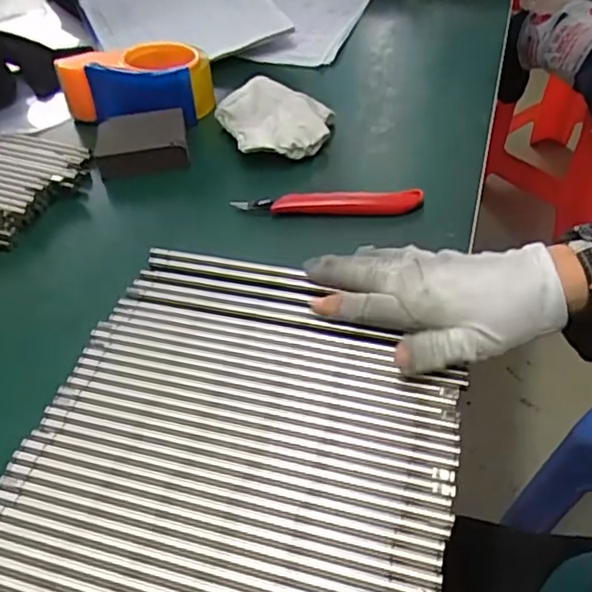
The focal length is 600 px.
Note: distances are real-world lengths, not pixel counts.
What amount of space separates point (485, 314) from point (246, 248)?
0.748 ft

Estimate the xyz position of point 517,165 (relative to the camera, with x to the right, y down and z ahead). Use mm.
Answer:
(524, -310, 1426)

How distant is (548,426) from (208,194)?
82.0 cm

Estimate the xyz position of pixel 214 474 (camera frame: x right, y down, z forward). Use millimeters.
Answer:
(-46, 100, 334)

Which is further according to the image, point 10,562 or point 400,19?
point 400,19

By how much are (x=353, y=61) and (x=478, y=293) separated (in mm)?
421

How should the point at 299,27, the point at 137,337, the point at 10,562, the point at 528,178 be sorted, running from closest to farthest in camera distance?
the point at 10,562
the point at 137,337
the point at 299,27
the point at 528,178

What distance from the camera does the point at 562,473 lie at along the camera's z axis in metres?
0.71

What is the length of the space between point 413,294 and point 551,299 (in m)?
0.08

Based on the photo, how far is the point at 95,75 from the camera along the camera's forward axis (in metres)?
0.58

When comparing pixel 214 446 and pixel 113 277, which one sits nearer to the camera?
pixel 214 446

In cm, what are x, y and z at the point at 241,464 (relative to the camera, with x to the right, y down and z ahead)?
(-3.1, 9.5, 33.6)

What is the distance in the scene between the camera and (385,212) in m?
0.49

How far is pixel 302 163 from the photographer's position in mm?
552

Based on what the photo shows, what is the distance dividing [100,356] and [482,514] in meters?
0.92

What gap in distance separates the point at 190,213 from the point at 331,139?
0.16m

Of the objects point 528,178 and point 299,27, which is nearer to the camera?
point 299,27

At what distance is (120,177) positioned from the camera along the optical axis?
549mm

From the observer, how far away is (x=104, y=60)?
1.964 feet

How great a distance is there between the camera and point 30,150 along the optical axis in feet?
1.88

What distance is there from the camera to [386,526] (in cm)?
30.6

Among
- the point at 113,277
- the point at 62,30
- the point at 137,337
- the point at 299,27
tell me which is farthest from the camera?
the point at 62,30

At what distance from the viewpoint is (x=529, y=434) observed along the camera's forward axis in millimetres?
1074
